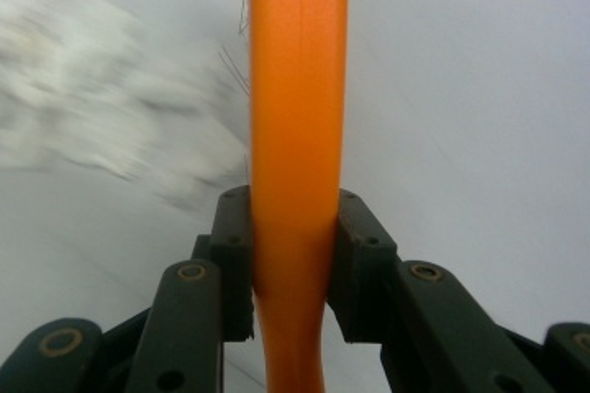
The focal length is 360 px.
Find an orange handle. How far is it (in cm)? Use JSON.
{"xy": [297, 27], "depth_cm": 7.7}
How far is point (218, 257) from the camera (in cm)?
7.6
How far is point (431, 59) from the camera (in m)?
0.186
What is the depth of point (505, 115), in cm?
18.2
